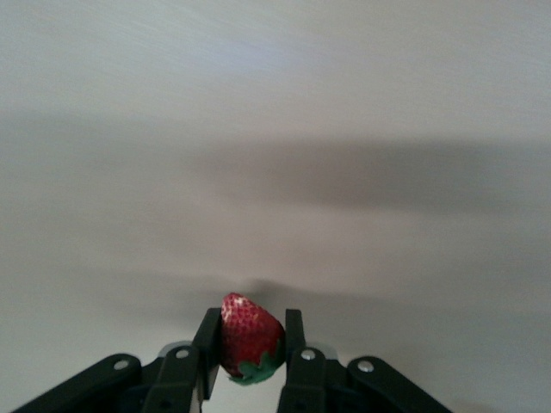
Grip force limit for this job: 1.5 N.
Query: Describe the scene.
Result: A black two-fingered gripper reaches in from the bottom of the view, with a red strawberry between its fingertips. Behind it is a plain, pale grey surface with soft, blurry shadows. Nothing else stands out.
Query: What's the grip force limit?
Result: 1.5 N.
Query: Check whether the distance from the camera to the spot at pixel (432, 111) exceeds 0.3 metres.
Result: no
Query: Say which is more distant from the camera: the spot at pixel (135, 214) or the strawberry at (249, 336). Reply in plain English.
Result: For the spot at pixel (135, 214) versus the strawberry at (249, 336), the deeper object is the spot at pixel (135, 214).
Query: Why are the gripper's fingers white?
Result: They aren't white; they're black.
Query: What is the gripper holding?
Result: A strawberry.
